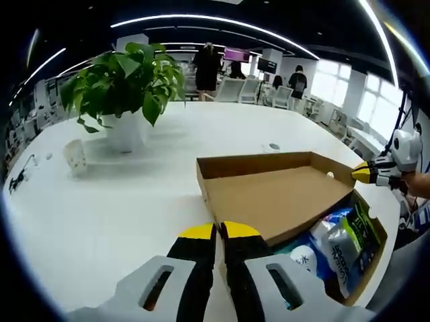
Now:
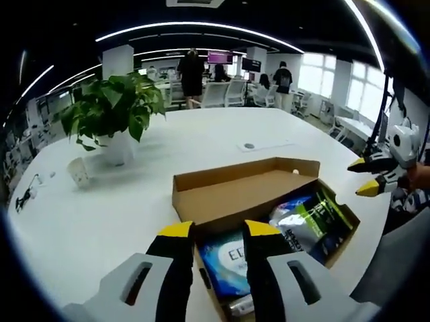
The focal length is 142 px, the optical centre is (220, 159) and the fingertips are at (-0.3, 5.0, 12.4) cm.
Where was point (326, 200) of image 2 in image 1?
[362, 213]
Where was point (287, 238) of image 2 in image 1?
[335, 255]
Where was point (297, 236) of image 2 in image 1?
[343, 252]
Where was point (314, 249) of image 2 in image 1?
[354, 265]
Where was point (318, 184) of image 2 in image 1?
[354, 195]
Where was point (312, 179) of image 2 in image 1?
[349, 189]
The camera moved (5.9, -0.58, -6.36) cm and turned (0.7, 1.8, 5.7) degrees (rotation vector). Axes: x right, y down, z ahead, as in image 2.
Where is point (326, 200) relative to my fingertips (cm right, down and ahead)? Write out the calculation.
Same point in image 1: (362, 213)
Lens distortion: too large to triangulate
Depth ≈ 22.2 cm
Right of the camera ≈ 21.9 cm
Down from the camera ≈ 8.3 cm
From the fingertips = (right, down, depth) - fingertips = (21.9, 8.3, 22.2) - (-0.3, 5.0, 12.4) = (22.2, 3.3, 9.8) cm
Between the fingers? no
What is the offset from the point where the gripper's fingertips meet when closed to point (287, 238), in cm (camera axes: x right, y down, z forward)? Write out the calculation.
Same point in image 1: (335, 255)
Lens distortion: too large to triangulate
Depth ≈ 17.3 cm
Right of the camera ≈ 10.3 cm
Down from the camera ≈ 11.9 cm
From the fingertips = (right, down, depth) - fingertips = (10.3, 11.9, 17.3) - (-0.3, 5.0, 12.4) = (10.6, 6.9, 4.9) cm
Between the fingers? no
